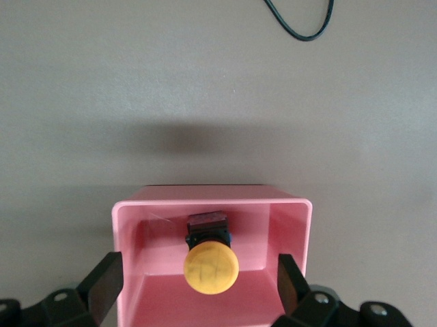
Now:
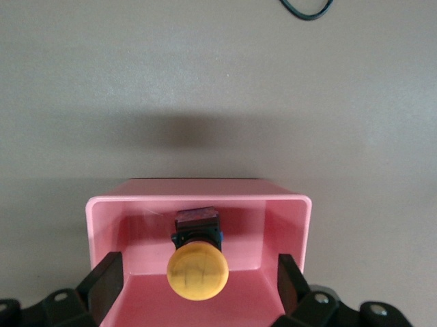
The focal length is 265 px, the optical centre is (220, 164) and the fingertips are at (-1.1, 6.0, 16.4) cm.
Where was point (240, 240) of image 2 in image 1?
[246, 242]
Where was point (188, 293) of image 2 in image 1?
[203, 288]
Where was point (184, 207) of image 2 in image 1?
[195, 211]
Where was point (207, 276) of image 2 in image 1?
[220, 271]
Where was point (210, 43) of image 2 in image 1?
[218, 63]
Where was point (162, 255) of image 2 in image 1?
[175, 256]
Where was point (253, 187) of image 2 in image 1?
[258, 192]
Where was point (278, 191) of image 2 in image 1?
[281, 196]
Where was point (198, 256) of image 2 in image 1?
[212, 253]
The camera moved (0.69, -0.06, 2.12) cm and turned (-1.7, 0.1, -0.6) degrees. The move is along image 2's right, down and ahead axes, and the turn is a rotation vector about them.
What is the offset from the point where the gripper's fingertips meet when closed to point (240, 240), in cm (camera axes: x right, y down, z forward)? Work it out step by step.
Same point in image 1: (246, 242)
Lens distortion: small
With the camera's turn undone = (246, 242) rotated by (1.7, -0.1, 0.6) degrees = (245, 234)
Shift in y = 234 − 240 = -6 px, too small to triangulate
Depth ≈ 25.5 cm
Right of the camera = (x − centre x) × depth ÷ focal length = (240 − 220) × 25.5 ÷ 265 = 1.9 cm
Down from the camera = (y − centre y) × depth ÷ focal length = (240 − 164) × 25.5 ÷ 265 = 7.3 cm
Offset = (right, down, depth) − fingertips = (1.9, 7.3, 25.5) − (-1.1, 6.0, 16.4) = (3.0, 1.3, 9.1) cm
Would the fingertips close on that exact spot? no
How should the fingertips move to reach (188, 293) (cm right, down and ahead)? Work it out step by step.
Same point in image 1: (203, 288)
Lens distortion: small
With the camera's turn undone = (203, 288) rotated by (1.7, -0.1, 0.6) degrees = (202, 278)
Shift in y = 278 − 293 = -15 px
Pixels from centre = 278 − 164 = 114 px
Depth = (focal length × move down − pixels from centre × move ahead) ÷ shift = (265 × (-0.06) − 114 × 2.12) ÷ (-15) = (-15.9 − 241.68) ÷ (-15) = -257.58 ÷ (-15) = 17.2 cm
Right of the camera = (x − centre x) × depth ÷ focal length = (188 − 220) × 17.2 ÷ 265 = -2.1 cm
Down from the camera = (y − centre y) × depth ÷ focal length = (293 − 164) × 17.2 ÷ 265 = 8.4 cm
Offset = (right, down, depth) − fingertips = (-2.1, 8.4, 17.2) − (-1.1, 6.0, 16.4) = (-1.0, 2.4, 0.8) cm
Would the fingertips close on that exact spot? no
